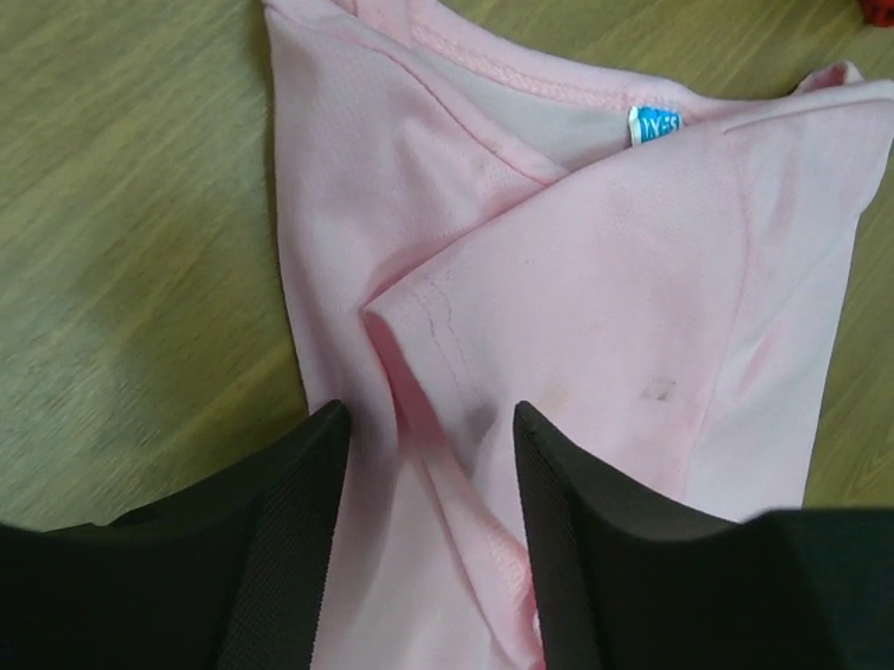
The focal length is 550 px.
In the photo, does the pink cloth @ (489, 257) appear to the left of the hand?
no

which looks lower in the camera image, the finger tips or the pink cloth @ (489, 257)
the finger tips

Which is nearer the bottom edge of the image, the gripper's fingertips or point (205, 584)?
point (205, 584)

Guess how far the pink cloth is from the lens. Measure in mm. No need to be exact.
approx. 149 millimetres

